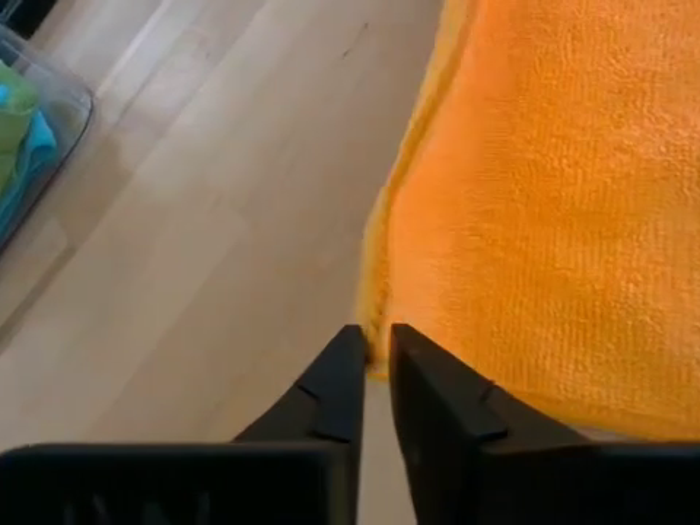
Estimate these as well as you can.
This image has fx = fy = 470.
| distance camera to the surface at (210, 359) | 0.19 metres. |
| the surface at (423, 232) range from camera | 0.16 metres. |
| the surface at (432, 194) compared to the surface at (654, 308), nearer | The surface at (654, 308). |
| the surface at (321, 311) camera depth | 0.18 metres. |
